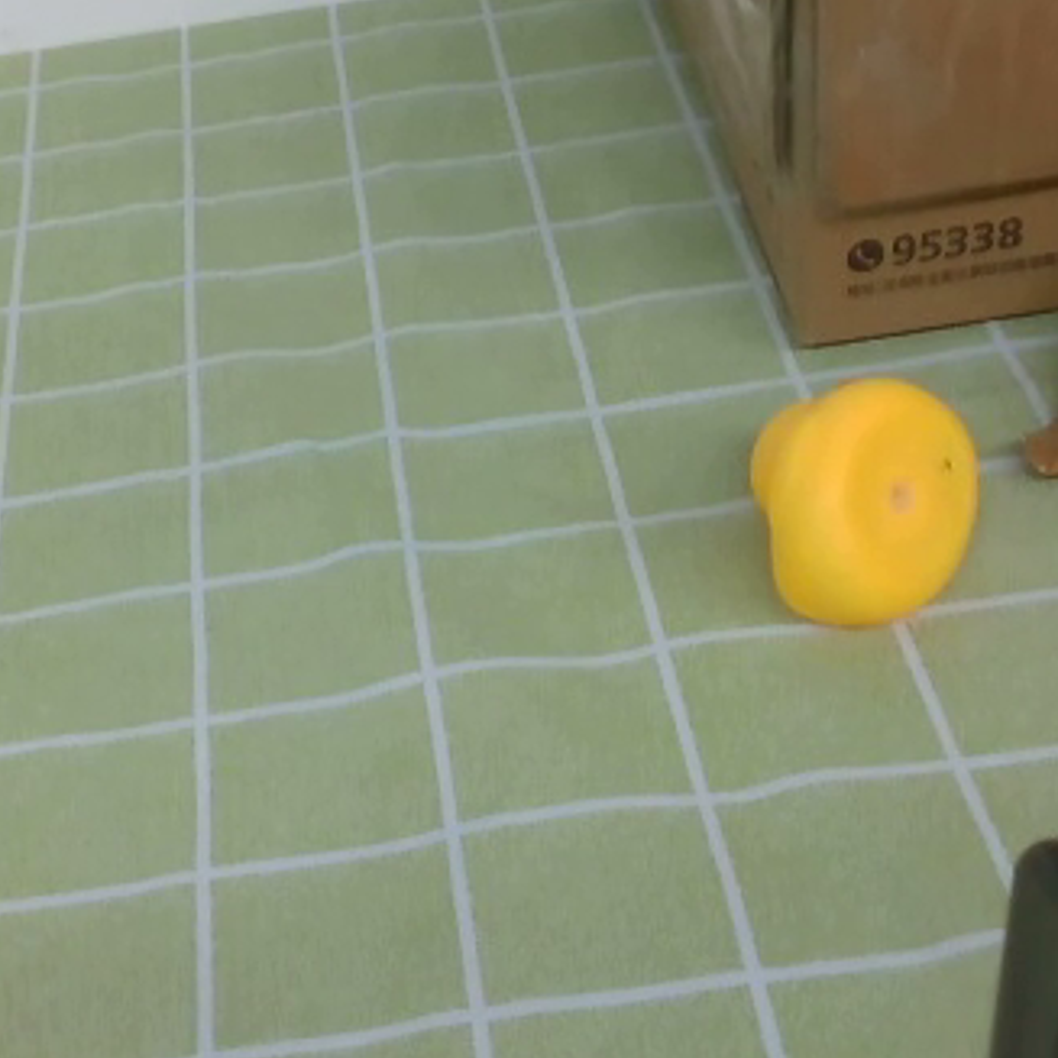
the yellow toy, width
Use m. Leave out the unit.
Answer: 0.041
